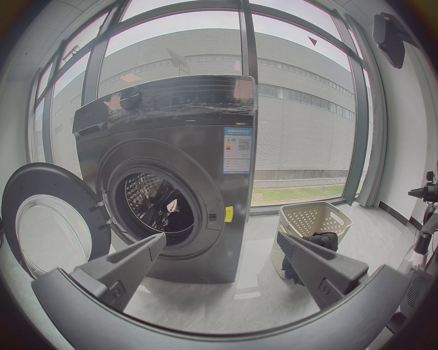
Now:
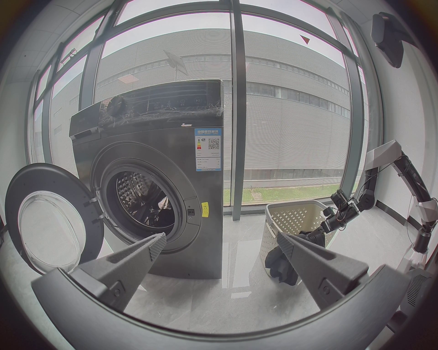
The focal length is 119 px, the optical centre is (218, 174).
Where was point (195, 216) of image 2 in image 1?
[216, 221]
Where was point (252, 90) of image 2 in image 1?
[262, 90]
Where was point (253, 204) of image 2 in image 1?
[259, 205]
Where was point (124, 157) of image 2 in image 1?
[139, 156]
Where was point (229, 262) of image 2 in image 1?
[240, 265]
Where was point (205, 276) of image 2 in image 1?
[219, 281]
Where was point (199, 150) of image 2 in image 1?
[228, 151]
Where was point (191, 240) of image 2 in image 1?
[209, 246]
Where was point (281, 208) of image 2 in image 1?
[293, 210]
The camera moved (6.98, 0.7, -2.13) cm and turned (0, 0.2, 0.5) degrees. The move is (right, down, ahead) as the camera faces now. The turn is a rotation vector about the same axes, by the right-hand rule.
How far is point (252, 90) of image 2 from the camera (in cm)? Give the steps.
Same point in image 1: (262, 90)
Lens distortion: too large to triangulate
Depth by eye ≈ 80.8 cm
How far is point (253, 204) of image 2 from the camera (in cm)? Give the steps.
Same point in image 1: (259, 205)
Lens distortion: small
With the camera's turn undone = (259, 205) rotated by (0, -0.2, -0.5) degrees = (259, 205)
Shift in x = 259 - 253 = 6 px, too small to triangulate
Depth by eye ≈ 112.1 cm
